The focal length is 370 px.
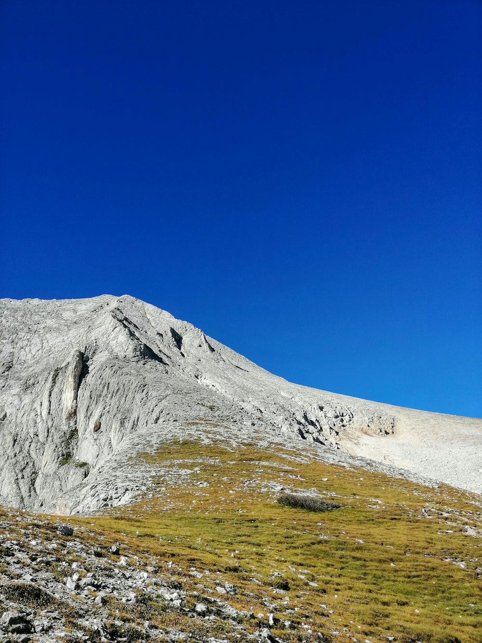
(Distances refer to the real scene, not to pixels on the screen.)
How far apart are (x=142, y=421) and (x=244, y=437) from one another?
2300cm

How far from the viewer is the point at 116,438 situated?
77625mm

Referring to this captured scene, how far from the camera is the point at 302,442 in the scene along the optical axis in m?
71.1

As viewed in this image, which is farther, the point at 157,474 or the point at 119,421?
the point at 119,421

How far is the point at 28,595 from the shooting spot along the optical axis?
12.4 metres

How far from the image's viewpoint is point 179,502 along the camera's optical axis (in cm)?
3897

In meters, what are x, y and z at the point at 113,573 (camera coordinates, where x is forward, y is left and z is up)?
(16.47, 5.59, -11.09)

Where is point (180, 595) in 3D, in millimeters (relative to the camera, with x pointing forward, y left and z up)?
(15703, 2557, -11503)

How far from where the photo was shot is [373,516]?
121ft

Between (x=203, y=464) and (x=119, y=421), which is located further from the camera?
(x=119, y=421)

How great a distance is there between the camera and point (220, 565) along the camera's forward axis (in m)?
22.5

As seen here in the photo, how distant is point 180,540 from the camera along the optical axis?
88.7ft

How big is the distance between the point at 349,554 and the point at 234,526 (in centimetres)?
951

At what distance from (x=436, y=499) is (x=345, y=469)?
551 inches

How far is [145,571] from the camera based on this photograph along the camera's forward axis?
1777cm

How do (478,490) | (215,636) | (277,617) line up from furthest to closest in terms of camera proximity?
1. (478,490)
2. (277,617)
3. (215,636)

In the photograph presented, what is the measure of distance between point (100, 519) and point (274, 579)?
16.8 metres

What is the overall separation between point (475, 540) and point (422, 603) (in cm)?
1321

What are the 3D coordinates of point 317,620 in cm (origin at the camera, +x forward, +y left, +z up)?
(1730, -355, -1381)

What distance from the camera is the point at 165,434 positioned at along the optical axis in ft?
204

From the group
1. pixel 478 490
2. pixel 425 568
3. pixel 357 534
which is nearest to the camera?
pixel 425 568

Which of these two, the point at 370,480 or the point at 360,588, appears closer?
the point at 360,588

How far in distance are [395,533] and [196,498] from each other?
19.9 metres
